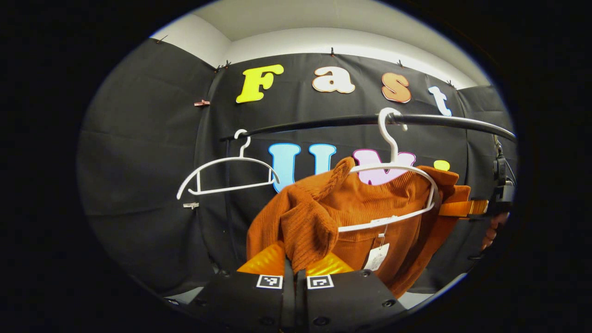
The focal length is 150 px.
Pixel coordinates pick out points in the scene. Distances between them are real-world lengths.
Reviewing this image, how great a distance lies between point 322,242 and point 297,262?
2.6 cm

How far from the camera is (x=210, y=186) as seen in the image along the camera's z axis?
0.846m

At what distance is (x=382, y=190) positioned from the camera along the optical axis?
21.2 cm

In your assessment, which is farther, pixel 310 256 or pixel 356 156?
pixel 356 156

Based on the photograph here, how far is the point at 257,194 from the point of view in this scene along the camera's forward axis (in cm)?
76.6

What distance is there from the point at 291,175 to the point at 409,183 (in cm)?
57.3

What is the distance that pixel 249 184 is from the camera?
0.781 metres

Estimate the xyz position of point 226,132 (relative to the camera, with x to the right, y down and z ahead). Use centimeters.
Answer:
(-43.7, -26.5, 83.3)

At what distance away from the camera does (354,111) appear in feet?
2.230

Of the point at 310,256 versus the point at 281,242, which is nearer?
the point at 310,256

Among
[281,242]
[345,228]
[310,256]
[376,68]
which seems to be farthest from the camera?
[376,68]

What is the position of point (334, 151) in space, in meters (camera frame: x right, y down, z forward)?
(0.182, -0.097, 0.675)

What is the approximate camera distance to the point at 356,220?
0.192 m

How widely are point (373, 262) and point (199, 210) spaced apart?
3.435 ft

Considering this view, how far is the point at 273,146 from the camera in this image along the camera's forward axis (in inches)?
29.51

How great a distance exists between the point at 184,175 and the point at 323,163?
84.6 centimetres

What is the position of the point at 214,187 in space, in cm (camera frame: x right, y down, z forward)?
(-52.8, 13.5, 84.9)

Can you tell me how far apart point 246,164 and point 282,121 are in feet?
1.087

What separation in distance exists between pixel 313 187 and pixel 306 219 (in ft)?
0.153

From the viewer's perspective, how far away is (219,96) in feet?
2.783

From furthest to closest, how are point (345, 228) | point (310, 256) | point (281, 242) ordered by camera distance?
1. point (345, 228)
2. point (281, 242)
3. point (310, 256)

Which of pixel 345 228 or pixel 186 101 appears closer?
pixel 345 228

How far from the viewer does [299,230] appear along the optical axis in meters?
0.117
